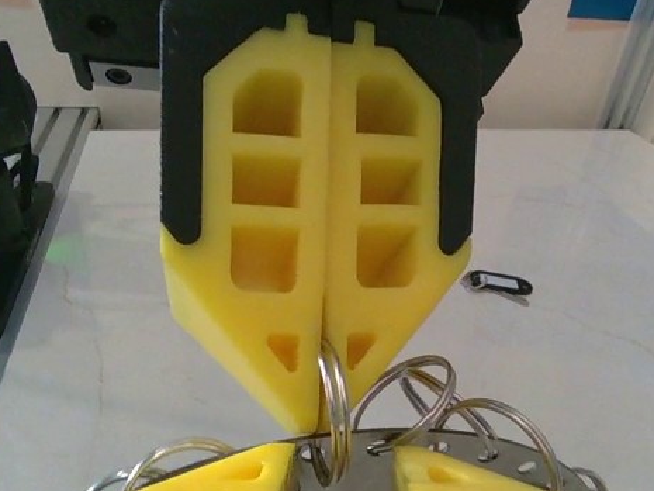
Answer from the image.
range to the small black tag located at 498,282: 17 in
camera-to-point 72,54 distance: 5 in
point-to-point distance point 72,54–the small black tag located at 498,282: 14 in
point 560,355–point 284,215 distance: 13 in
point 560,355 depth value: 14 in
